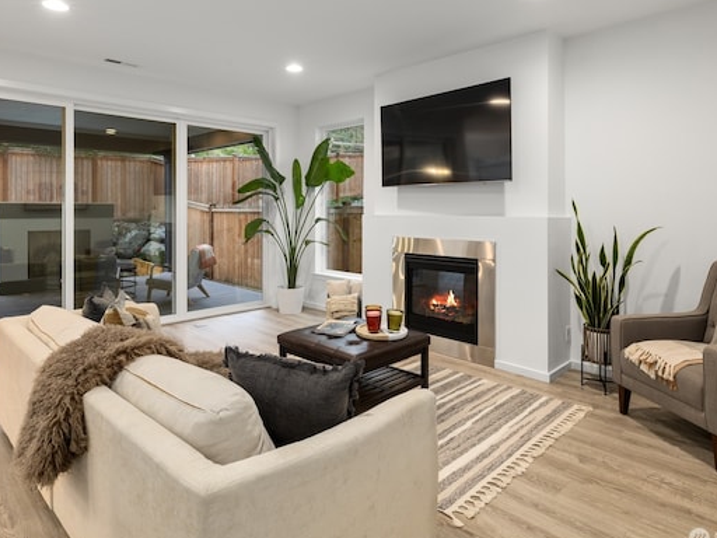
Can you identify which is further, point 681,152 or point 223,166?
point 223,166

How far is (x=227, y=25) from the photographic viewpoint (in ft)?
11.5

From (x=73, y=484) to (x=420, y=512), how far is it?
3.64ft

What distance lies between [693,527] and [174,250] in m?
4.93

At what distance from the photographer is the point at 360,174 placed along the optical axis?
5.69 meters

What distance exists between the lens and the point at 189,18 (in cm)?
338

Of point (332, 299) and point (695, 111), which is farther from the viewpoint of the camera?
point (332, 299)

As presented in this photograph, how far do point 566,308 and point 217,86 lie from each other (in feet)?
13.4

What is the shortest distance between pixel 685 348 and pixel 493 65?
2445 millimetres

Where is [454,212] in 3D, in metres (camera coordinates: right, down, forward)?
(0.82, -0.49, 4.25)

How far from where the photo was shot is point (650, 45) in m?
3.44

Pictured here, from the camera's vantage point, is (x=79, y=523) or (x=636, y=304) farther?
(x=636, y=304)

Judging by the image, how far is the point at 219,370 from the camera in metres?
2.07

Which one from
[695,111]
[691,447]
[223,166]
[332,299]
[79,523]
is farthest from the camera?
[223,166]

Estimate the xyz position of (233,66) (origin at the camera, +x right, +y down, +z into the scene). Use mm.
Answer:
(-1160, -1869, 4500)

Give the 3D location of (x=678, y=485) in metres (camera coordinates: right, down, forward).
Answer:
(1.41, 0.95, 2.22)

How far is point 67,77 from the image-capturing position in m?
4.35

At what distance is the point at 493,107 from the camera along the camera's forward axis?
381cm

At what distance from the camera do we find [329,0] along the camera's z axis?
3.12 meters

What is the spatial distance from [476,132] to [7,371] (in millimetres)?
3435

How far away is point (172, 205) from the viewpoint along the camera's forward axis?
532 centimetres

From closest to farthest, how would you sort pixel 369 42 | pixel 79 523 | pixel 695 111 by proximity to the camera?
pixel 79 523, pixel 695 111, pixel 369 42

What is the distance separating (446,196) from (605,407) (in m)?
2.06
